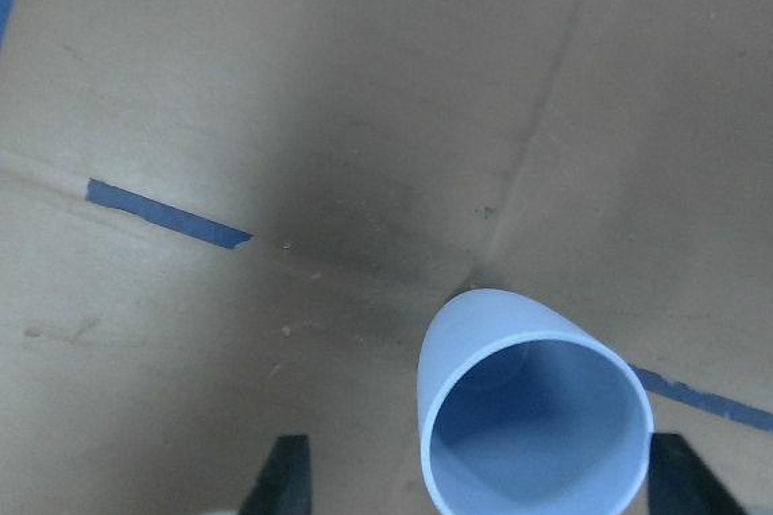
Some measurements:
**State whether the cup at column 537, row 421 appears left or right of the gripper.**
The answer is right.

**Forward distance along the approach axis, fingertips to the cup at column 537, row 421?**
Looks like 113 millimetres.

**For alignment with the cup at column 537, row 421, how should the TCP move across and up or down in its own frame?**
You'd move 33 millimetres to the right and 43 millimetres down.

